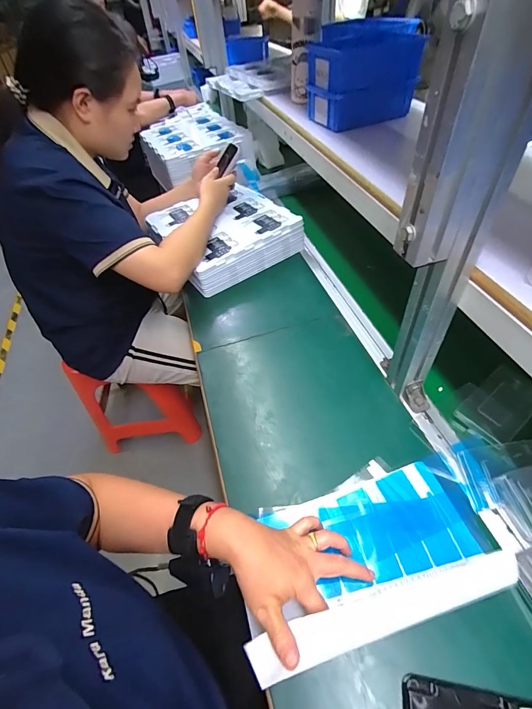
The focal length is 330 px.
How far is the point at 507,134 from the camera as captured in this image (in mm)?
265

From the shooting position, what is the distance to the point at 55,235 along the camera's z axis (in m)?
0.616

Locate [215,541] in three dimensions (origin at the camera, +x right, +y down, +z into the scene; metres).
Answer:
(-0.052, 0.193, 0.345)

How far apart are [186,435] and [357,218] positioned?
3.127 feet

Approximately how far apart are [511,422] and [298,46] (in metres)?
0.855

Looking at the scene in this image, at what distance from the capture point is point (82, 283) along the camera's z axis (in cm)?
68.2

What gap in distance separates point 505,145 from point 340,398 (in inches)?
14.85

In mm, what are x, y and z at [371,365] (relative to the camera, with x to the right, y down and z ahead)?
(184, 18, 586)

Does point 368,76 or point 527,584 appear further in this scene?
point 368,76

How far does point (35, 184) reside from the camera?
560 mm

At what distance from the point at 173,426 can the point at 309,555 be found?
96.9cm

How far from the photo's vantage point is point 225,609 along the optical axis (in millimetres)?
482

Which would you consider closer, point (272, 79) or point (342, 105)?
point (342, 105)

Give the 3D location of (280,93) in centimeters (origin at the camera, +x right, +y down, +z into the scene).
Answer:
(3.7, -67.7, 86.5)

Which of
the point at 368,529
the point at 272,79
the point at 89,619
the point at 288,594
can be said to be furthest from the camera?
the point at 272,79

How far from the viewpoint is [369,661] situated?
1.109 ft

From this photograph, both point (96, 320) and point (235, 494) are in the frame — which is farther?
point (96, 320)

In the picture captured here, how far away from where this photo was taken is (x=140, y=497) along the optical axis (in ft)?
1.305

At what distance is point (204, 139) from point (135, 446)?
42.48 inches

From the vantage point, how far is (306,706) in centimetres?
32.4

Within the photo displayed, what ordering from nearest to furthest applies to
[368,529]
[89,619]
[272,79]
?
[89,619], [368,529], [272,79]

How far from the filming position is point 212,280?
713 millimetres

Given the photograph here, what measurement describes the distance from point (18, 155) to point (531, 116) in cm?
71.6
